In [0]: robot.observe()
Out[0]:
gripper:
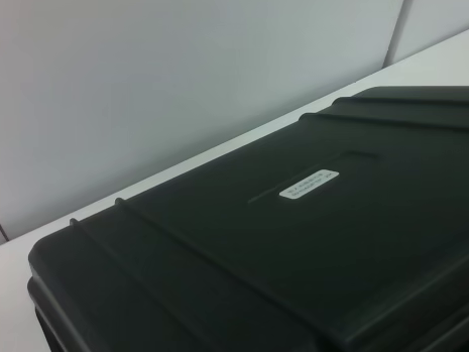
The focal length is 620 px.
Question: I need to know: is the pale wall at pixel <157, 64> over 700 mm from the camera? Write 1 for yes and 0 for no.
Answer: 0

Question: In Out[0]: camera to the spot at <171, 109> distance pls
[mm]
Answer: Approx. 481 mm.

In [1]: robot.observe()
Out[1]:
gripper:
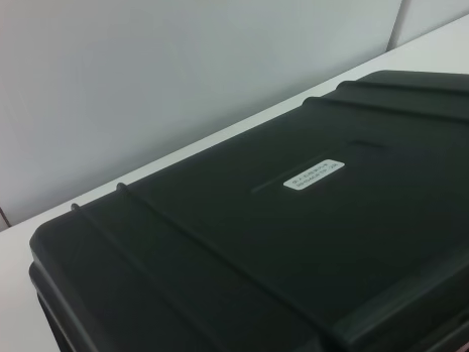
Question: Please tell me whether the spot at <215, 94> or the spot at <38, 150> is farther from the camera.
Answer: The spot at <215, 94>.

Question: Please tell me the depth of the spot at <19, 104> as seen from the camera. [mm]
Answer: Approx. 402 mm.

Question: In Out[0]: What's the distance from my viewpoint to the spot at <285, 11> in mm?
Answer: Approx. 482 mm.

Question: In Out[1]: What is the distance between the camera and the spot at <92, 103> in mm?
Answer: Approx. 437 mm.

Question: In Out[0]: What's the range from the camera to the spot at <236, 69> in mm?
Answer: Approx. 494 mm.

